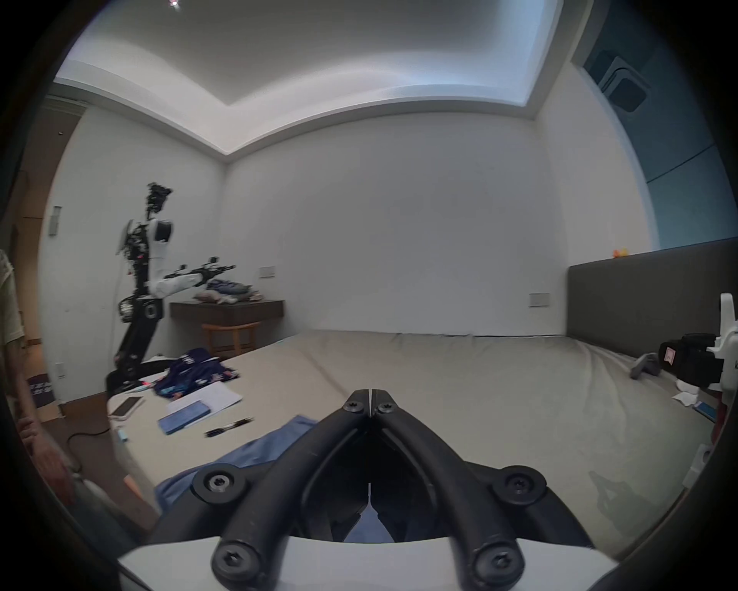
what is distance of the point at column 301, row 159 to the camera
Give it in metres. 1.68 metres or so.
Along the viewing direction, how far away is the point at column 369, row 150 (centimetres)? Maybe 154 centimetres.
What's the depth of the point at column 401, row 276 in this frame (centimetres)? Looks like 152 centimetres.
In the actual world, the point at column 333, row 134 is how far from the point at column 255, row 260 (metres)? That's roughly 1.35 metres.
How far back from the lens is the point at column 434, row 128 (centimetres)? 141 centimetres from the camera.
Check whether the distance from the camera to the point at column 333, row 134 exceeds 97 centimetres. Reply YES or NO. YES
